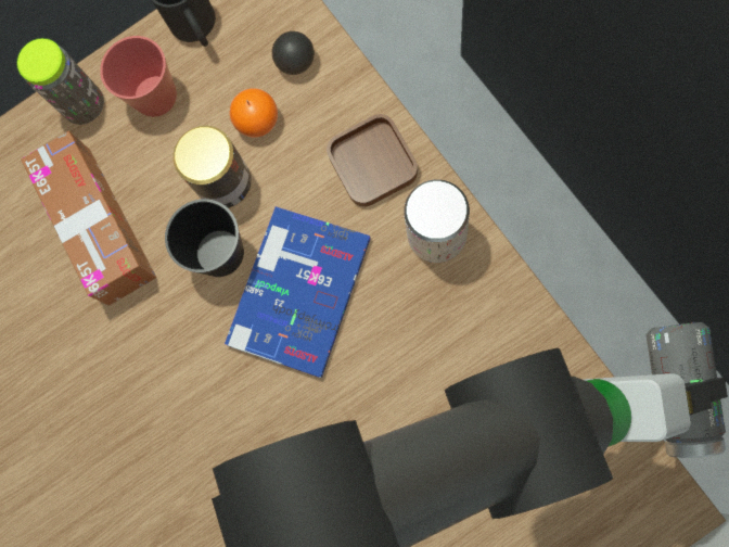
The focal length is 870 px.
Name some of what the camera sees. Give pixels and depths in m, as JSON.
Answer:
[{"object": "jar", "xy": [692, 365], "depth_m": 0.897}, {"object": "ball", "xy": [293, 52], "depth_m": 1.109}, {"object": "can", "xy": [436, 220], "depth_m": 0.987}, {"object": "mug", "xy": [188, 18], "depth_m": 1.100}]

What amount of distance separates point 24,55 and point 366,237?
47.2 centimetres

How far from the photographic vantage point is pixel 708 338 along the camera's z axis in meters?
0.91

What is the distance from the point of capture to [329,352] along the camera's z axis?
1.06 meters

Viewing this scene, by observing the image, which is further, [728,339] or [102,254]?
[728,339]

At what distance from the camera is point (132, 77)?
115.3cm

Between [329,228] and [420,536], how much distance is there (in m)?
0.56

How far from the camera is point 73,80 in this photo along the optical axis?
3.525 ft

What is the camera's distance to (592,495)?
39.99 inches

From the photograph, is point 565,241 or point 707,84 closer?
point 707,84

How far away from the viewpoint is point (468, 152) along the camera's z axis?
1998mm

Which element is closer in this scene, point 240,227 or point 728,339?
point 240,227

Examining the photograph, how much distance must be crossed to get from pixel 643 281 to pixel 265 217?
1070mm

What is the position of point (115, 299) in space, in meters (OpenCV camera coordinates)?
(-0.319, 0.033, 1.104)

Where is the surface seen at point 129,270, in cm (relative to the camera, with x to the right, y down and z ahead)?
(-28.5, -0.3, 104.8)

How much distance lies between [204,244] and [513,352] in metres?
0.41

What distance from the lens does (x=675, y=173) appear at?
4.728 ft

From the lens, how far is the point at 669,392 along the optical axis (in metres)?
0.77
